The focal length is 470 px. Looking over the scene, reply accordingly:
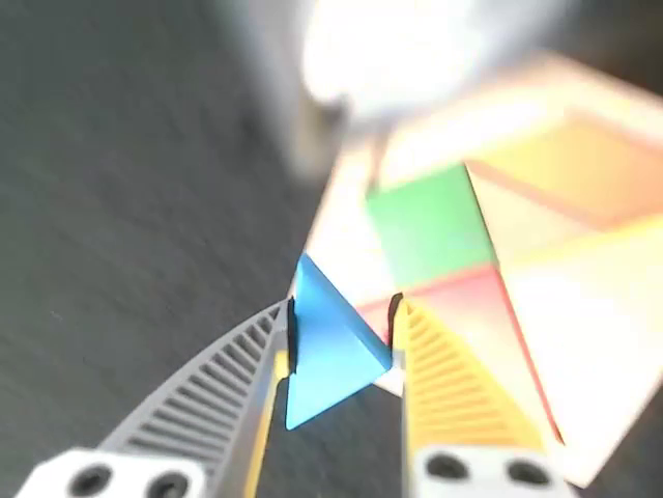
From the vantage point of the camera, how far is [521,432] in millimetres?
83

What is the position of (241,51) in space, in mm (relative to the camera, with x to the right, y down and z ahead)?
(-28, -67, 166)

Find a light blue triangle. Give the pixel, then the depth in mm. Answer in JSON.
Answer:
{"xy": [326, 353], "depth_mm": 123}

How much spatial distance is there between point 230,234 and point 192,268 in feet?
0.08

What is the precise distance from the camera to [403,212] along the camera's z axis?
16.2 centimetres

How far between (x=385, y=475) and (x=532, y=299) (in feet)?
0.33

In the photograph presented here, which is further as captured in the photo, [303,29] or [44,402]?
[44,402]

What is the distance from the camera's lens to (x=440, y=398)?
9.2cm

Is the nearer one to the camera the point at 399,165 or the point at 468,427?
the point at 468,427

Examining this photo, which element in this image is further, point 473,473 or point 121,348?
point 121,348

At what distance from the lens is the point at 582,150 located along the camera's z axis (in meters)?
0.15

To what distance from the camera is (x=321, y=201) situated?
0.17 m

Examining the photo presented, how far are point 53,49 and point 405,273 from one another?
160 mm

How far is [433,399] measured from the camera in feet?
0.30

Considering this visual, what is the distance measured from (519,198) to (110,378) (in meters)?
0.19

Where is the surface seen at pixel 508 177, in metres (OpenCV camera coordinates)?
(0.060, -0.021, 0.152)

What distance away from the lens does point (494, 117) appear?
14.9 centimetres

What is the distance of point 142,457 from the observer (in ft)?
0.25
